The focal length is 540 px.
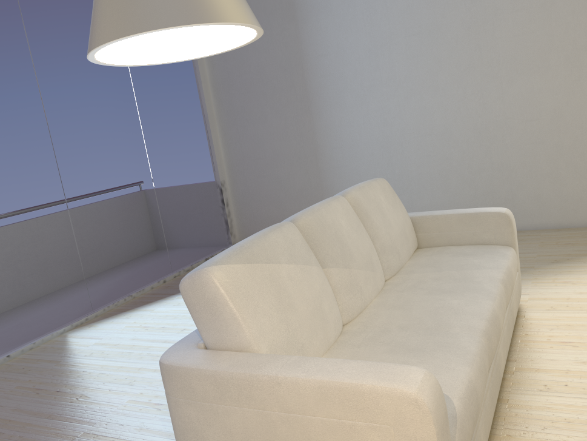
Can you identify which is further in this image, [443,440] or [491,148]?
[491,148]

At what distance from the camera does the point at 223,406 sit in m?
1.59

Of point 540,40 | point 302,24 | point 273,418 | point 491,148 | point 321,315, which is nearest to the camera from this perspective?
point 273,418

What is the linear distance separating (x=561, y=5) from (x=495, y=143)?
1.17 meters

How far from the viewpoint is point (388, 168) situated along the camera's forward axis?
517cm

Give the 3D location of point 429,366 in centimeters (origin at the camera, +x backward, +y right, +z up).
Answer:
(-177, 45, -48)

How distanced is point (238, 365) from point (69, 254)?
3.04 metres

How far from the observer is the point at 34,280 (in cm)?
389

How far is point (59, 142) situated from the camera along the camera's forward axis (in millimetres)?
4155

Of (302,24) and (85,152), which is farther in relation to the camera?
(302,24)

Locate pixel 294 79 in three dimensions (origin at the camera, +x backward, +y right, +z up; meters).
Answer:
(-5.40, 0.01, 1.41)

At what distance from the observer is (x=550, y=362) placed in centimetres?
243

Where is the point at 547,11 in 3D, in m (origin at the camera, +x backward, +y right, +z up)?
(-4.29, 2.03, 1.67)

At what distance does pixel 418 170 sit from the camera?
504 cm

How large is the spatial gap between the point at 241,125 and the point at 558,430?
451 cm

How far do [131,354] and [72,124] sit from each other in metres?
1.98

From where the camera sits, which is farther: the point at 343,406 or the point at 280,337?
the point at 280,337

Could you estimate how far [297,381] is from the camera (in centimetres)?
145

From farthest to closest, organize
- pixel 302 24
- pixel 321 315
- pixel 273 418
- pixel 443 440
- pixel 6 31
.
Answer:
1. pixel 302 24
2. pixel 6 31
3. pixel 321 315
4. pixel 273 418
5. pixel 443 440

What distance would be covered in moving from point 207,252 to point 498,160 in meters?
3.01

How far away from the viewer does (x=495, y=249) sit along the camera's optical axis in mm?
3004

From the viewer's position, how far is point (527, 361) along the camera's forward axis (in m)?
2.47

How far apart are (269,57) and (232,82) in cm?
52
